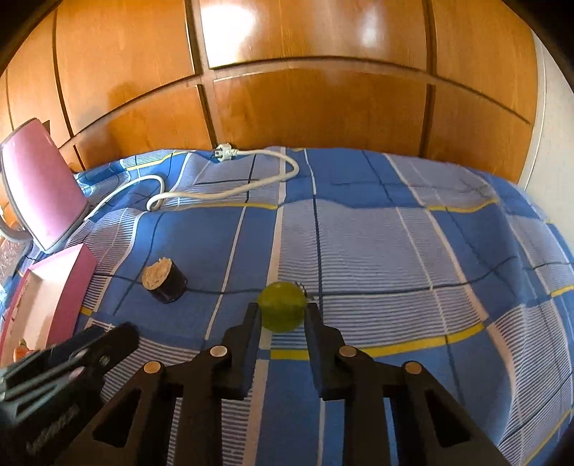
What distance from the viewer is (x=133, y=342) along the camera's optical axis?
10.7 centimetres

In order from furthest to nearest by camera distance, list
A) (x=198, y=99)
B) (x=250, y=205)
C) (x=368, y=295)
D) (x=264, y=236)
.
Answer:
(x=198, y=99)
(x=250, y=205)
(x=264, y=236)
(x=368, y=295)

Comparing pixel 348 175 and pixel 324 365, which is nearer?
pixel 324 365

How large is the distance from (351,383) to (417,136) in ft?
1.393

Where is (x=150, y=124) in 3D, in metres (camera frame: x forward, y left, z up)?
(0.316, 0.251, 0.241)

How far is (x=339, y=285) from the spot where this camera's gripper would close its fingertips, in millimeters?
55

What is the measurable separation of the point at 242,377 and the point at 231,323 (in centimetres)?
8.4

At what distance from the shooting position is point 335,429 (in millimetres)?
91

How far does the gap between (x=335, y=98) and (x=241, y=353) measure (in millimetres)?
369

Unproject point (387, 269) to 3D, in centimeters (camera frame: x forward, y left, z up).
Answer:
(16.9, -8.7, -1.6)

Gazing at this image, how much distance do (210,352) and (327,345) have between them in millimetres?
48

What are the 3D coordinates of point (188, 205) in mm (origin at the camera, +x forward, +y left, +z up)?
(244, 112, 53)

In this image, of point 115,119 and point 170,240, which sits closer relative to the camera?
point 170,240

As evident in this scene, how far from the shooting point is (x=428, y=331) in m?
0.124

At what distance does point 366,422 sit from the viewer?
0.044 m

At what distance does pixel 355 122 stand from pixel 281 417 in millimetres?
399

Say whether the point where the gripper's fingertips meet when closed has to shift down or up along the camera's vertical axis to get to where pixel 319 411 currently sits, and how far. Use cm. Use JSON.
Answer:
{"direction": "down", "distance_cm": 5.7}

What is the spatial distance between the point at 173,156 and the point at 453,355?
46.4cm

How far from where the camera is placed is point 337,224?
20.6 centimetres

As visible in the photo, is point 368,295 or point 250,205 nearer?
point 368,295

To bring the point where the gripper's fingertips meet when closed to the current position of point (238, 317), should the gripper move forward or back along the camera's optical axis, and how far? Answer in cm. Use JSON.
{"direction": "forward", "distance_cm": 2.3}

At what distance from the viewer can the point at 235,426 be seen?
96 mm

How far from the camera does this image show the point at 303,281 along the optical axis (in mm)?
169

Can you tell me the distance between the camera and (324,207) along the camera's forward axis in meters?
0.221

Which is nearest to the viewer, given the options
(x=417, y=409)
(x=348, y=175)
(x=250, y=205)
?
(x=417, y=409)

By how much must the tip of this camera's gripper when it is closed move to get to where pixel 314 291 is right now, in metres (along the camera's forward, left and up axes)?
(0.032, -0.023, 0.005)

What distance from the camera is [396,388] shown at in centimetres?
6.0
